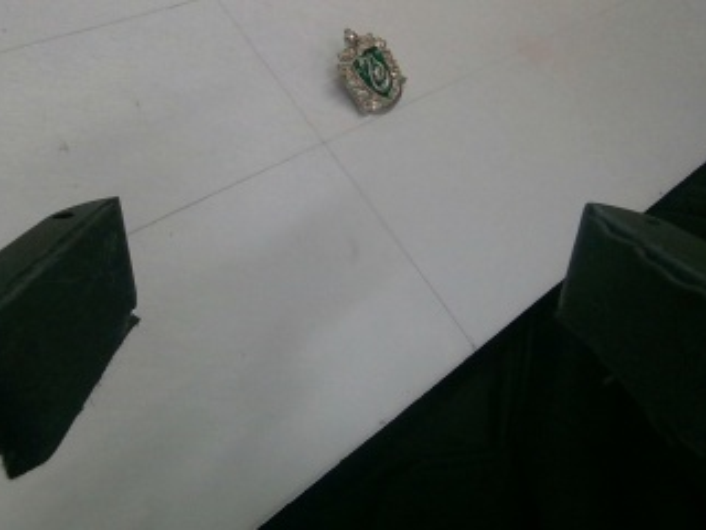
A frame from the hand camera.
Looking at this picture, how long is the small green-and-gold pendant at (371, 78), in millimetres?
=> It measures roughly 41 millimetres.
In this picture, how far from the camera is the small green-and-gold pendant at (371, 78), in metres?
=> I'd estimate 0.22 metres.
